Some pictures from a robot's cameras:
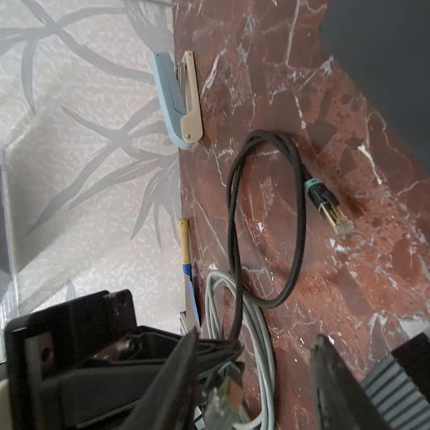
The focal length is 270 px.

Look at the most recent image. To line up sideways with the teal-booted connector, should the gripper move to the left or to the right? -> right
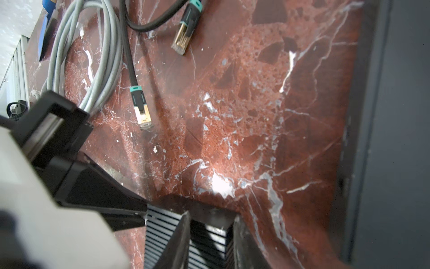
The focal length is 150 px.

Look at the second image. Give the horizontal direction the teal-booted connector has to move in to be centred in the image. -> right
